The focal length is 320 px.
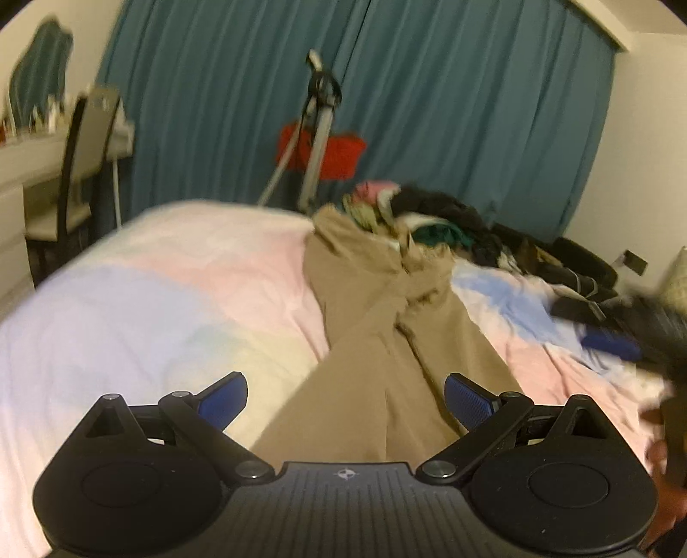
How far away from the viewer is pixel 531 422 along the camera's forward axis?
81mm

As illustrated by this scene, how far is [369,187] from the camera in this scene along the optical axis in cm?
144.4

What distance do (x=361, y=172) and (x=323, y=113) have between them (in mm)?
646

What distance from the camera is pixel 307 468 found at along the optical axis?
6.0 cm

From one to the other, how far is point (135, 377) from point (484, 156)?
187.7 centimetres

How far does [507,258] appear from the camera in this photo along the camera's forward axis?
155.2cm

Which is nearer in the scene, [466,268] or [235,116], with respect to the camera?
[466,268]

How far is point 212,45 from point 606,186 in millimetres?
2500

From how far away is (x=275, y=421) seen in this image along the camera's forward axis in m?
0.253

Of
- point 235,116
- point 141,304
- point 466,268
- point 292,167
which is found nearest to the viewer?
point 141,304

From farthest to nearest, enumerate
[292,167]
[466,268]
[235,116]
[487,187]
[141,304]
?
[487,187] > [235,116] > [292,167] > [466,268] > [141,304]

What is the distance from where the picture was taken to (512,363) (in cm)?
46.4

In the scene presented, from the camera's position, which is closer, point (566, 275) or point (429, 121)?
point (566, 275)

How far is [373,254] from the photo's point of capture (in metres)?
0.528

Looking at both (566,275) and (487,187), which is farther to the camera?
(487,187)

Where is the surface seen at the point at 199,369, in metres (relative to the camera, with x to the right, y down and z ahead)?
(-0.139, 0.067, 0.279)

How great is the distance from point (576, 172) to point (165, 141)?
254.8 cm

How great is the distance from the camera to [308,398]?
0.281 metres

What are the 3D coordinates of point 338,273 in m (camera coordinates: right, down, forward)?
(-0.010, -0.040, 0.490)

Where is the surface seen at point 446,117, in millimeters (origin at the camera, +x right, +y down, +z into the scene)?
(549, -989, 1479)

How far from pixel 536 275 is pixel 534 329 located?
0.869m

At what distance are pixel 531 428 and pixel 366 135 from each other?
5.560ft

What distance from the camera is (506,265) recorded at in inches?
57.87
